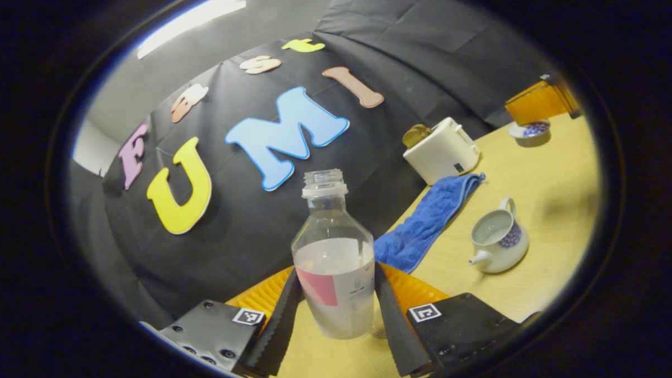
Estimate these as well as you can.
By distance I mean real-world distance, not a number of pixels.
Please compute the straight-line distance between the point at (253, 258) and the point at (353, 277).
Roughly 462 millimetres.
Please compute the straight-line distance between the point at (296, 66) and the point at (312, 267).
Roughly 746 millimetres.
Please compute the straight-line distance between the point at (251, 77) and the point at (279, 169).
Roughly 475 millimetres.
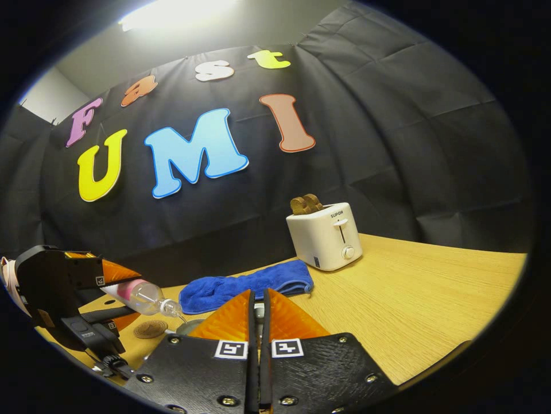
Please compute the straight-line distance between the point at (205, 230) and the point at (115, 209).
Roughly 393 millimetres.
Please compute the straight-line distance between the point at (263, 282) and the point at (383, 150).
Roughly 670 millimetres.
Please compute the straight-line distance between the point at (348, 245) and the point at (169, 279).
Roughly 602 millimetres.
